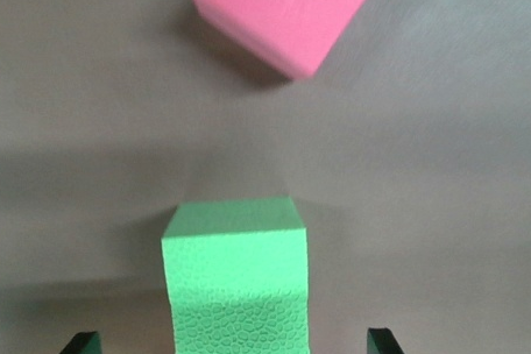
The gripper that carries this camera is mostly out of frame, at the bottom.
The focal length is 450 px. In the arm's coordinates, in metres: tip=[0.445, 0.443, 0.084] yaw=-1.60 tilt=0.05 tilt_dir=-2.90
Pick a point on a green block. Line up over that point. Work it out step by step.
Green block: pixel (234, 254)
Going straight down, the gripper lands at: (237, 305)
Gap right in the image ≈ -0.001 m
Gap up in the image ≈ 0.023 m
Image right, in the arm's axes = (cos(yaw), sin(yaw)) = (cos(-1.60), sin(-1.60)) = (-0.029, -1.000)
Image up, in the arm's axes = (-sin(yaw), cos(yaw)) = (1.000, -0.029)
Move = gap right × image right + gap up × image up = -0.001 × (-0.029, -1.000) + 0.023 × (1.000, -0.029) = (0.023, 0.000) m
Target = tip + move = (0.445, 0.443) + (0.023, 0.000) = (0.468, 0.443) m
Length of the move = √(0.023² + 0.000²) = 0.023 m
Already lined up (within 0.02 m)? 0.023 ≥ 0.02, so no
